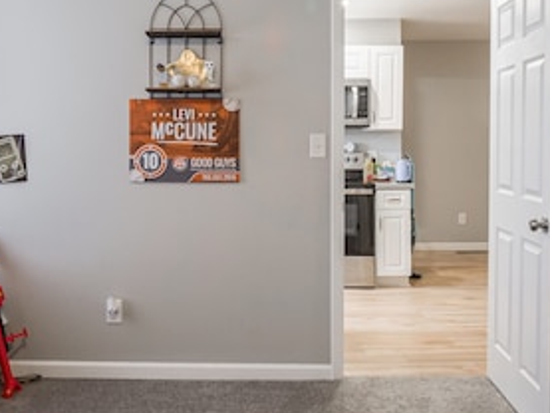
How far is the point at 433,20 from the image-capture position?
563 cm

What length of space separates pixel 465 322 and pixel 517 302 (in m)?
1.48

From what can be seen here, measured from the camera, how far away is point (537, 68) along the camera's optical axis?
8.20 feet

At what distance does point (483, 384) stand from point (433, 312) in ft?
4.28

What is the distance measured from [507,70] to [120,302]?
2.25m

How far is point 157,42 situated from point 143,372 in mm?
1724

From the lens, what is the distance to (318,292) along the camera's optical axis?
313 centimetres

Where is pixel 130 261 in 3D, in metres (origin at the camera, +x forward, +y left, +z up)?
(3.09, 0.77, -0.28)

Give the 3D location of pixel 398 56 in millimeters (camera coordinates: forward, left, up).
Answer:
(5497, -1139, 1414)

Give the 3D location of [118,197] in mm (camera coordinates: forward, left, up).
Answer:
(3059, 829, 53)

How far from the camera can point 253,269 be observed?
3.12 metres

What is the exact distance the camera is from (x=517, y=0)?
8.74 ft

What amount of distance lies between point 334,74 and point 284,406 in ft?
5.38

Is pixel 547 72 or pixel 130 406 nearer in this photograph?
pixel 547 72

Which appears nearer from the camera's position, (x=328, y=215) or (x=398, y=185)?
(x=328, y=215)

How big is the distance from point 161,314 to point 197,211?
1.89ft

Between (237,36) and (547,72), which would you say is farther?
(237,36)

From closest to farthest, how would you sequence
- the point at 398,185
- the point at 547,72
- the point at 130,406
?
1. the point at 547,72
2. the point at 130,406
3. the point at 398,185

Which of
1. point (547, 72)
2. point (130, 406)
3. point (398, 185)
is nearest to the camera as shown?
point (547, 72)

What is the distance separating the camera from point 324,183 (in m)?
3.09

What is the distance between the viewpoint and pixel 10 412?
273cm

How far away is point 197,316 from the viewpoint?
3.13m

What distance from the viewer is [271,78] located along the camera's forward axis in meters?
3.02
